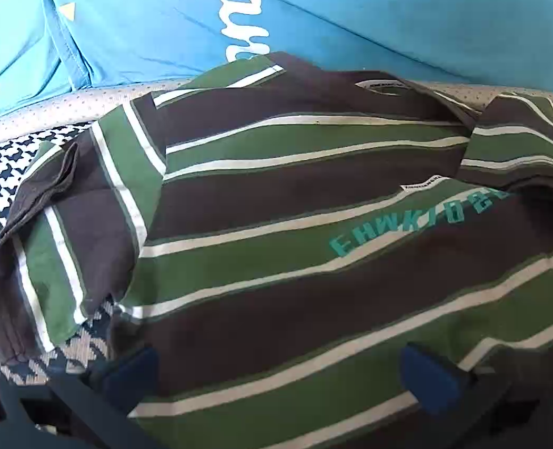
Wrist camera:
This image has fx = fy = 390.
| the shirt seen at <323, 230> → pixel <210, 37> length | 8.1 in |
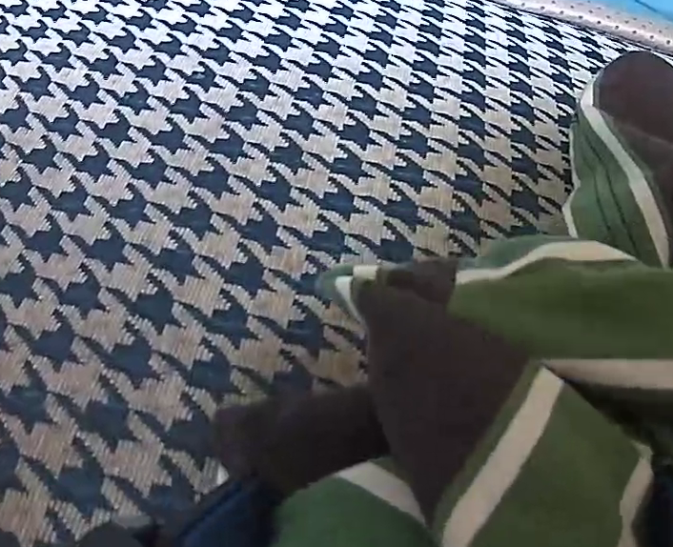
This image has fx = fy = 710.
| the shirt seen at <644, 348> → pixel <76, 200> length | 8.0 in |
